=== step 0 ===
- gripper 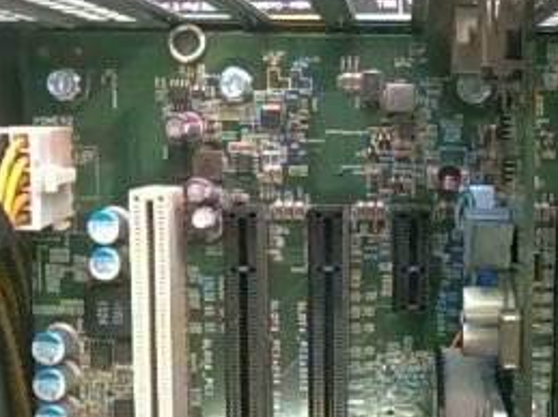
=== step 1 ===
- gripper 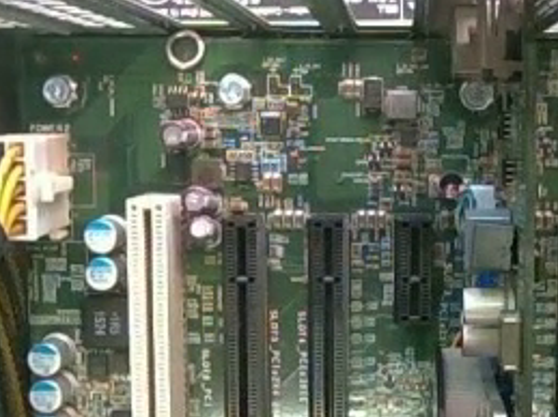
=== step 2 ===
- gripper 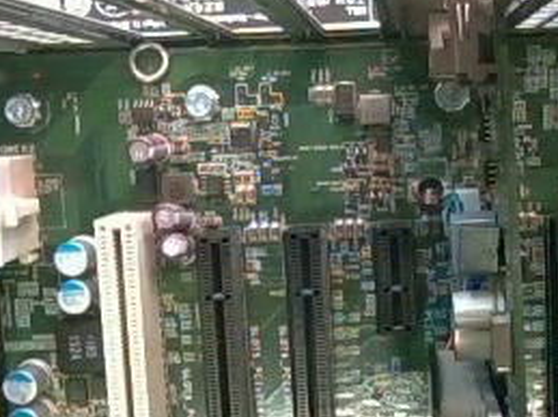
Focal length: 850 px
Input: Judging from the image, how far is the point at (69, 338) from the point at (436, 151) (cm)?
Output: 9.8
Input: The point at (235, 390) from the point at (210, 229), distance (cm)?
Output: 4.0
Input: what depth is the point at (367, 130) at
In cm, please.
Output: 19.9
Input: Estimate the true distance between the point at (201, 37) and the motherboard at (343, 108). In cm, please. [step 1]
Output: 3.8
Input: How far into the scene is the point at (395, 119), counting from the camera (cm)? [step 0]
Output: 20.7
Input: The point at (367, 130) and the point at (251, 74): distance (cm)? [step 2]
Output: 3.0
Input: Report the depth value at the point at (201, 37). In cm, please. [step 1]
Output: 20.8
